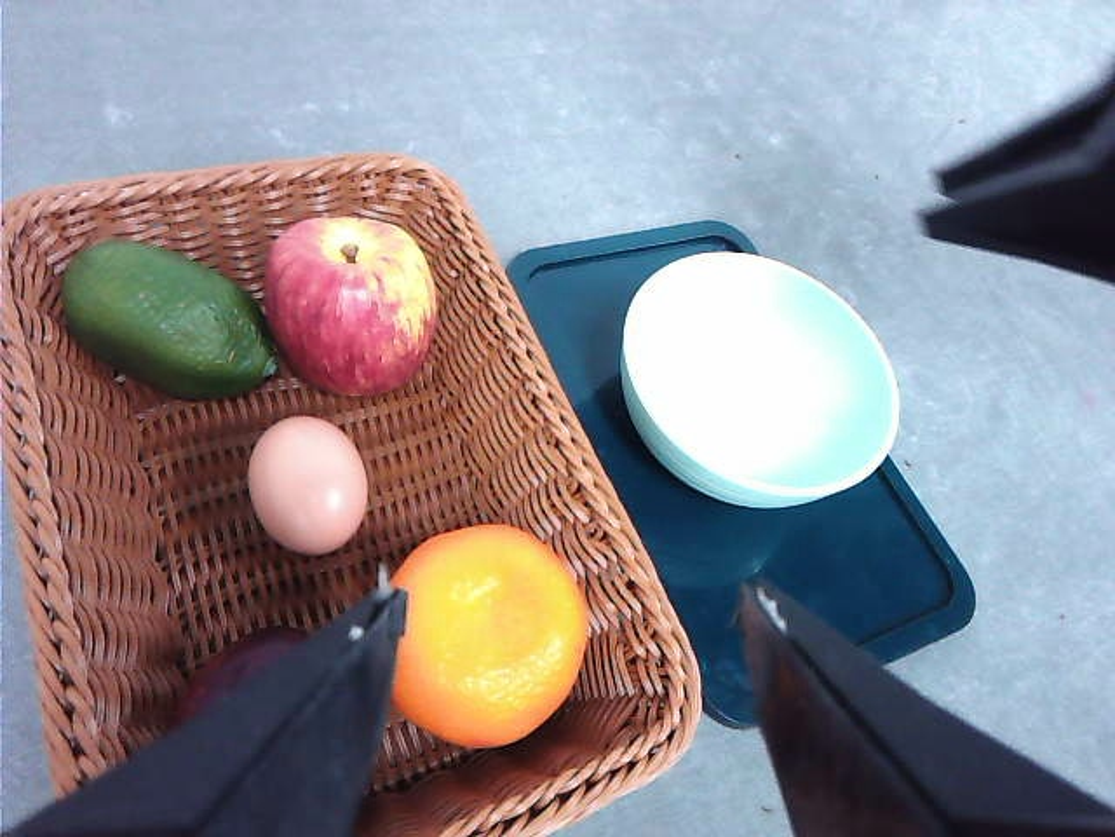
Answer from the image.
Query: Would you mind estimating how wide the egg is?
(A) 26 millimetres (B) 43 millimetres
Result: B
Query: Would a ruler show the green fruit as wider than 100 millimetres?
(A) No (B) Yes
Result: A
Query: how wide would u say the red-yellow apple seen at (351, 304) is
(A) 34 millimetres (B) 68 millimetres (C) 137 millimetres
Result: B
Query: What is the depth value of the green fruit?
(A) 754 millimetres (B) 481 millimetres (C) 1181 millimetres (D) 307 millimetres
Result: D
